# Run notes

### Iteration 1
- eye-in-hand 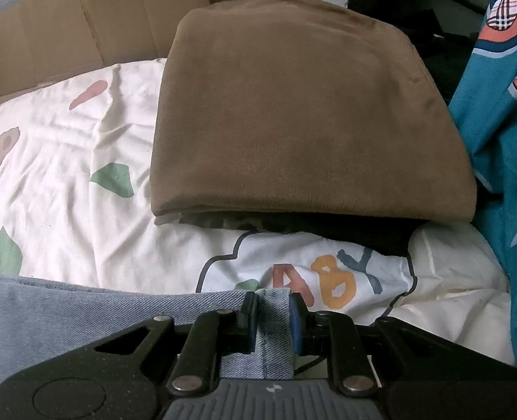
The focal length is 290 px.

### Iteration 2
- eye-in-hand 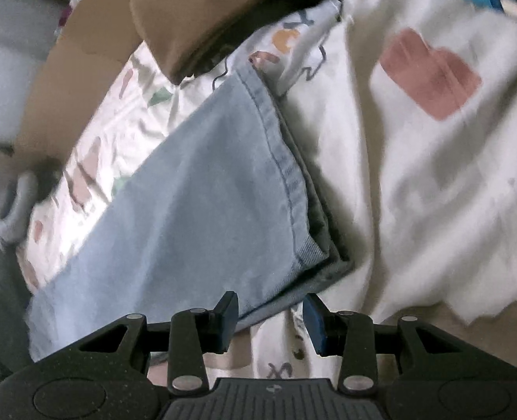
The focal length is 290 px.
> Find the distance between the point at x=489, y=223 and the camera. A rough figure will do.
124 millimetres
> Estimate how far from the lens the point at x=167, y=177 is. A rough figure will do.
311 millimetres
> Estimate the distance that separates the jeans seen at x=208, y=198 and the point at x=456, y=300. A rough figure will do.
217 millimetres
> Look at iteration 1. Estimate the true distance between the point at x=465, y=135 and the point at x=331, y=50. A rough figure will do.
153 millimetres
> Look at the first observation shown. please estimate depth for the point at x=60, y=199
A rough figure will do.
249 millimetres
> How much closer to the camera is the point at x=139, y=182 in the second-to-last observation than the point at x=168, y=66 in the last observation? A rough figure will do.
39 millimetres
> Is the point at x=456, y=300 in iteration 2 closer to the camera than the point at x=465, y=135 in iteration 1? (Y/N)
Y
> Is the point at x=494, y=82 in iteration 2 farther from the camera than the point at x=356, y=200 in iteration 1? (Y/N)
N
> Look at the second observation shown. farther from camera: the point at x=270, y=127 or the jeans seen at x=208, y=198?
the jeans seen at x=208, y=198
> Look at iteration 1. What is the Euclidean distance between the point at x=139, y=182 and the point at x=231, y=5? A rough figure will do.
245 millimetres
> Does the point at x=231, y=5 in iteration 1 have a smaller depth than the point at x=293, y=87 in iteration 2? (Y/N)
N
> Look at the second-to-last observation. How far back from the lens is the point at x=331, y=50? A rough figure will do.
242 millimetres
